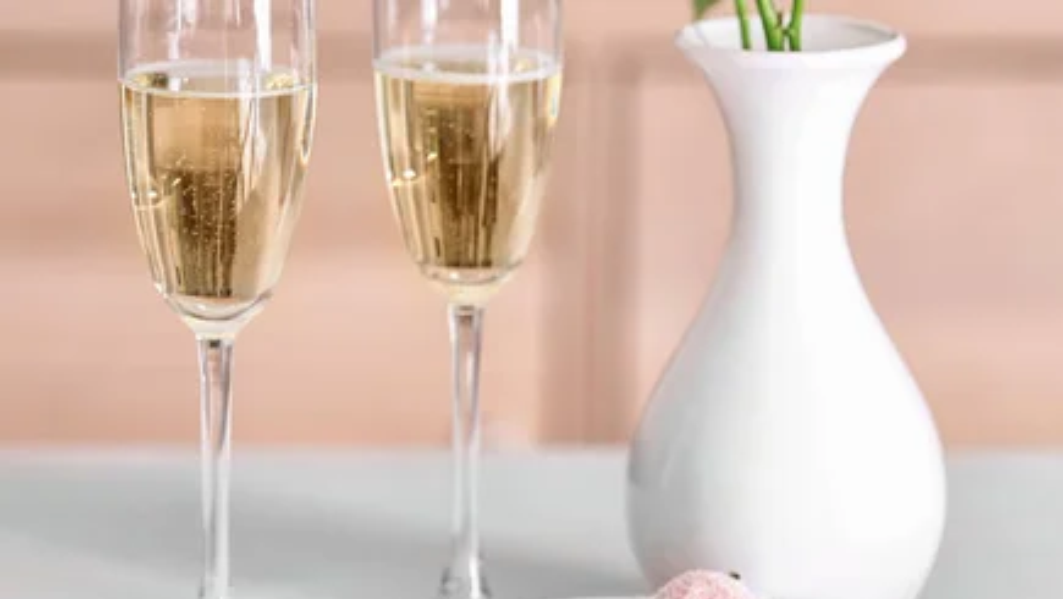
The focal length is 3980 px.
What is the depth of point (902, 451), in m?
1.207
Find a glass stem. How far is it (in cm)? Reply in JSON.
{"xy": [216, 517], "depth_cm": 113.9}
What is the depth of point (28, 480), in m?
1.406
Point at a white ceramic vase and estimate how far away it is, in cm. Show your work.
Pixel: (790, 360)
Opposite edges: (790, 595), (810, 18)
Span in pixels = √((810 - 790)² + (595 - 18)²) = 577 px
Actual span ≈ 17.5 cm
Distance = focal length × actual span / span in pixels = 3980 × 17.5 / 577 = 120.7 cm
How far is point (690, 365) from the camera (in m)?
1.215
